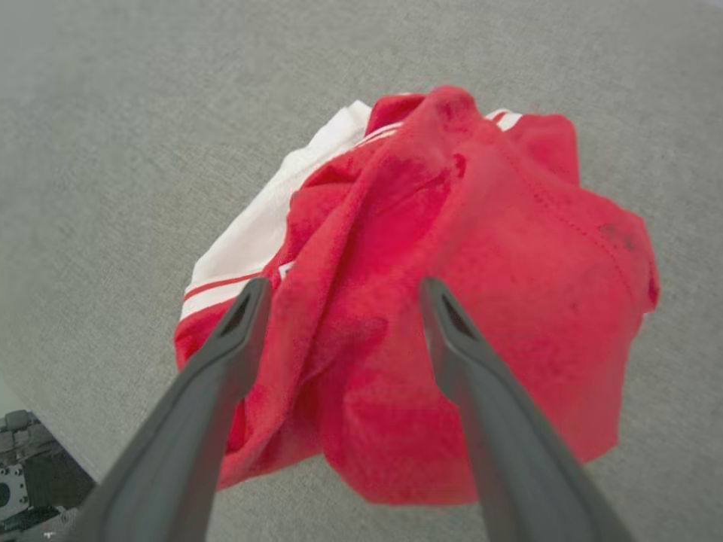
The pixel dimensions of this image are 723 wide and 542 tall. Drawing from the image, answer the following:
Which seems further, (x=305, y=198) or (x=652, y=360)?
(x=652, y=360)

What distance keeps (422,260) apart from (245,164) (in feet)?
0.48

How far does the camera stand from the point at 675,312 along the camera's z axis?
0.582 feet

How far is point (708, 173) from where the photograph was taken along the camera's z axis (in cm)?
20.2

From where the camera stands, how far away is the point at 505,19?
24.9 centimetres

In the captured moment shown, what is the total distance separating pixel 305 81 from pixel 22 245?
21.4 cm

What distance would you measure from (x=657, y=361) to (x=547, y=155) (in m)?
0.11

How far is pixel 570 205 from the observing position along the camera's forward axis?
12.7 cm

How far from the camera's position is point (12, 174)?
234 mm

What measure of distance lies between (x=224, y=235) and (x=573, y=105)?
0.698 ft

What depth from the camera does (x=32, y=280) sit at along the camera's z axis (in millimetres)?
215

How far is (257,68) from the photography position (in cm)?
24.0

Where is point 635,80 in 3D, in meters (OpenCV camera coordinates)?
(0.168, -0.117, 0.227)

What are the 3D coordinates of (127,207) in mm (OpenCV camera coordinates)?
(-143, -39, 215)

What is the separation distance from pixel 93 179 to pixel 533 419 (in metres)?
0.27

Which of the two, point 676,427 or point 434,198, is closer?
point 434,198

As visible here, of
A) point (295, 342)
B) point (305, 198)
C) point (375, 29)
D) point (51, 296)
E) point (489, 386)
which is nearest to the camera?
point (489, 386)

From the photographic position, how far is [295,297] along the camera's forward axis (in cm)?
11.1

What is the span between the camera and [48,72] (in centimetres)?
25.6

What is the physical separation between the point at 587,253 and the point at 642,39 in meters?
0.22

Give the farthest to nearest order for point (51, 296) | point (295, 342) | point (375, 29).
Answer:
point (375, 29)
point (51, 296)
point (295, 342)

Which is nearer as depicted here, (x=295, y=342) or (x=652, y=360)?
(x=295, y=342)

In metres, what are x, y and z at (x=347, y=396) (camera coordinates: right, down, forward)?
(-0.005, 0.040, 0.117)
